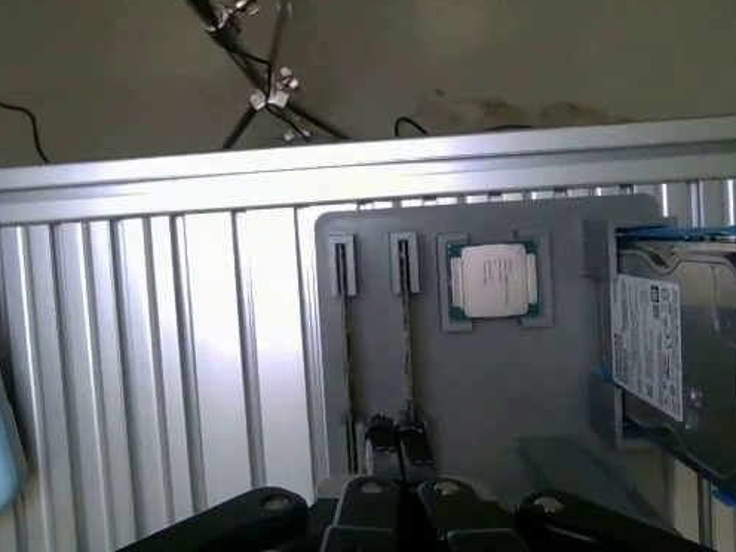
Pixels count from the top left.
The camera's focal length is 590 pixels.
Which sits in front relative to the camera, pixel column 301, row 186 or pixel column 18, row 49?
pixel column 301, row 186
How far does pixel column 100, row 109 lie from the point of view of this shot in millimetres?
1205
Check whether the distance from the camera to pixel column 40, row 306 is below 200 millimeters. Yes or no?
No.
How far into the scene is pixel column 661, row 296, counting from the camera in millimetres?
276
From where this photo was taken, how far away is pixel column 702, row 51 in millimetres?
1200
